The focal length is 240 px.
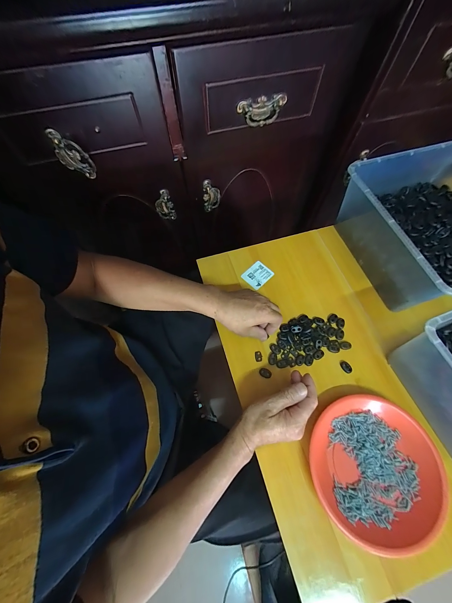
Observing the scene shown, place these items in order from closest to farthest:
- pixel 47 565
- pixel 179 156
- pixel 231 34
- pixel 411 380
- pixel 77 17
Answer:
pixel 47 565 → pixel 77 17 → pixel 231 34 → pixel 411 380 → pixel 179 156

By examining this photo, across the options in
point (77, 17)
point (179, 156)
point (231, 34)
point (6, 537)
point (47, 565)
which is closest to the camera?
point (6, 537)

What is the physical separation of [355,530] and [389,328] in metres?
0.342

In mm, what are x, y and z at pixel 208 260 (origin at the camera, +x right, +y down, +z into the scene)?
(-40, -92, 538)

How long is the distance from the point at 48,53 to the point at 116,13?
0.324 ft

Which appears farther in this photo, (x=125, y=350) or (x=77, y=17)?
(x=125, y=350)

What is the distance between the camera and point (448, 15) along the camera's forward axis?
0.358 m

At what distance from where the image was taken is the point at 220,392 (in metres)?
0.918

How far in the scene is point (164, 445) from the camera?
1.328 feet

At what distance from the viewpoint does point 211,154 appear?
1.607 ft

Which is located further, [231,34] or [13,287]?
[231,34]

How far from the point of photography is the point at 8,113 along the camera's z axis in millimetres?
330

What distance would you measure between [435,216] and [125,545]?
733 millimetres

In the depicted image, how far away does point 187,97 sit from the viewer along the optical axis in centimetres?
38.9

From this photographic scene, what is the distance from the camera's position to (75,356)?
0.258 m

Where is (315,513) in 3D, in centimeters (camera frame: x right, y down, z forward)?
(13.0, 30.7, 34.4)

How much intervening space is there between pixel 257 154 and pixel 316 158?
0.156m

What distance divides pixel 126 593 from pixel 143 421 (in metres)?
0.168

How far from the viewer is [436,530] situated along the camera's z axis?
12.63 inches

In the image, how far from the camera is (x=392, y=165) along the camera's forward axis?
1.586ft

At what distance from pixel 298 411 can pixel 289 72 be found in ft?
1.733

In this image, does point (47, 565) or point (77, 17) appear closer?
point (47, 565)

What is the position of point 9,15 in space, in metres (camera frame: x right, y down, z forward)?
(-0.231, -0.306, 0.254)
